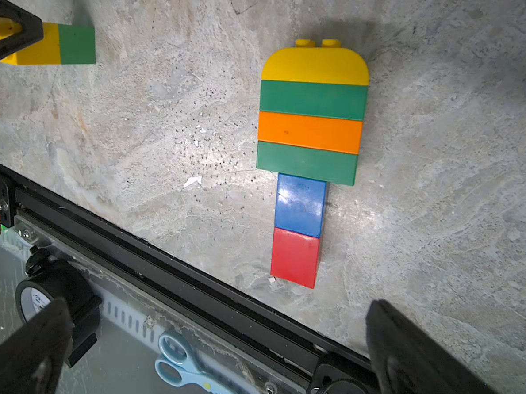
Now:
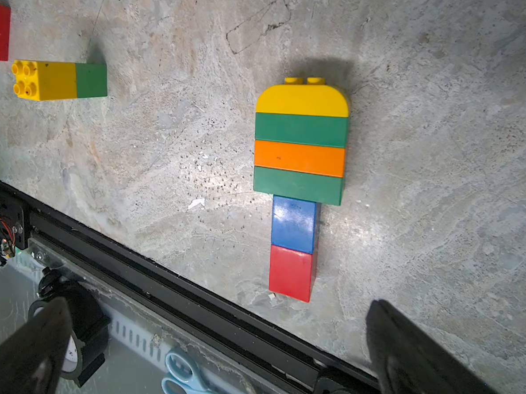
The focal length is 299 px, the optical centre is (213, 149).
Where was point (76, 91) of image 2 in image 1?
[60, 56]
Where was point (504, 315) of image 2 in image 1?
[525, 305]
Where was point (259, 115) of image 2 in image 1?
[265, 84]
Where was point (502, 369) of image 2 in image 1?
[518, 360]
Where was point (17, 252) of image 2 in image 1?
[3, 230]
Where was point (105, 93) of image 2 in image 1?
[92, 59]
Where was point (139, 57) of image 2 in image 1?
[129, 18]
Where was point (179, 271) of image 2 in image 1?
[173, 252]
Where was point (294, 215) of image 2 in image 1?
[301, 195]
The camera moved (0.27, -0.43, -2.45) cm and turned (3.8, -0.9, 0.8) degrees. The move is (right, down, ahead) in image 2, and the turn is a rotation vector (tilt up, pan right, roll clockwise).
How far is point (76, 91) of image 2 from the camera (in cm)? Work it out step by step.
Match in image 1: (60, 56)
Lens distortion: small, but non-square pixels can throw off triangulation
Depth: about 29.4 cm
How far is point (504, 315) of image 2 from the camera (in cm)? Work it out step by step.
Match in image 1: (525, 305)
Lens distortion: small, but non-square pixels can throw off triangulation
Depth: about 20.0 cm
